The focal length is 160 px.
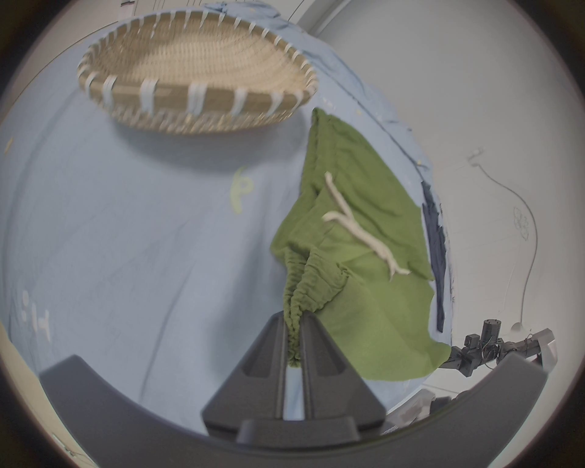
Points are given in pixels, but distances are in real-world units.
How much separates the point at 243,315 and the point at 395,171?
54.8 cm

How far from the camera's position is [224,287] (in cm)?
11.5

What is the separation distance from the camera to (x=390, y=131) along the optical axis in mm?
538

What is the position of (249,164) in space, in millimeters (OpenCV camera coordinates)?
(-45, -73, 154)

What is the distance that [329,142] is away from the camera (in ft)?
0.688

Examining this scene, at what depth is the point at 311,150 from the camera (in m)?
0.206

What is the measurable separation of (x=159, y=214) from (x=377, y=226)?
0.853ft

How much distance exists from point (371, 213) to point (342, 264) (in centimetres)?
10.3

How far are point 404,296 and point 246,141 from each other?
35.3 centimetres

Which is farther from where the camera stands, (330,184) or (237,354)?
(330,184)

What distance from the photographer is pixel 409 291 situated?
0.263m

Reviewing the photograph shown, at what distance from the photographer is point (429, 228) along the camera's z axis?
1.642 ft

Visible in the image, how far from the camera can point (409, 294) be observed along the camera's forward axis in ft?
0.860

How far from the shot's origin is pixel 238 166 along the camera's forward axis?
5.77 inches

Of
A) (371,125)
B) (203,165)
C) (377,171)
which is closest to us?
(203,165)

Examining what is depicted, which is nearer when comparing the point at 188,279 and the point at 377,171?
the point at 188,279

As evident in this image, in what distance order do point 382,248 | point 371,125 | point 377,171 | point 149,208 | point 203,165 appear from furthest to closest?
point 371,125, point 377,171, point 382,248, point 203,165, point 149,208

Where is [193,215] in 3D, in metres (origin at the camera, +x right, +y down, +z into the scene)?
(-0.081, -0.015, 0.115)

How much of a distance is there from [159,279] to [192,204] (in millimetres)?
64

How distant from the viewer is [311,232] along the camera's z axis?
15.2 cm

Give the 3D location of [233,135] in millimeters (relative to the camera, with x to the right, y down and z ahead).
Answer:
(-65, -109, 151)

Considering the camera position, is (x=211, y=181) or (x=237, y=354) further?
(x=211, y=181)

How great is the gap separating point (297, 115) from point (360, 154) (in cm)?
12.3
